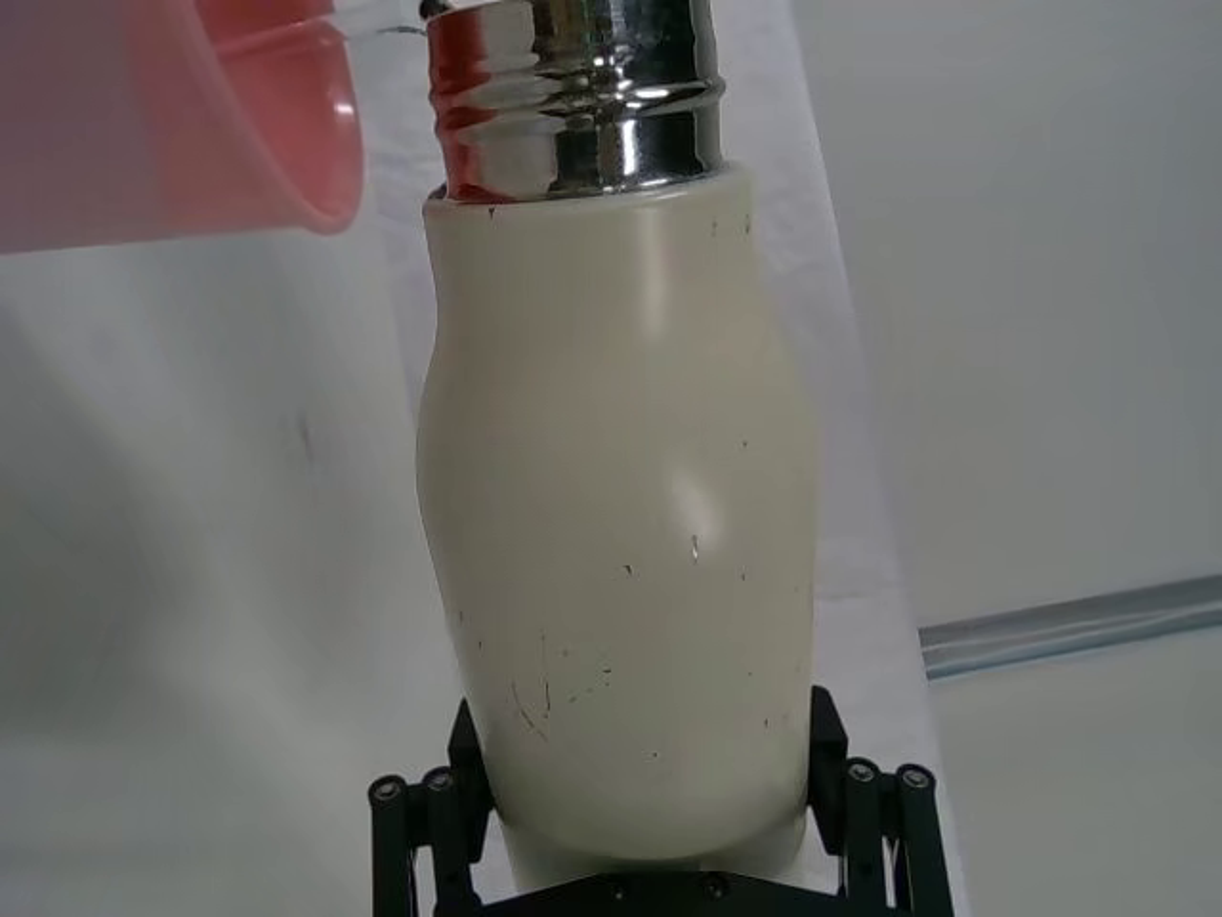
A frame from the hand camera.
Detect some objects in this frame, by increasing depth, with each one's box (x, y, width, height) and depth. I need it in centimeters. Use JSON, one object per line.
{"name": "pink plastic cup", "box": [0, 0, 363, 254], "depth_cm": 8.3}
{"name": "white cloth", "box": [0, 0, 938, 917], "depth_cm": 21.6}

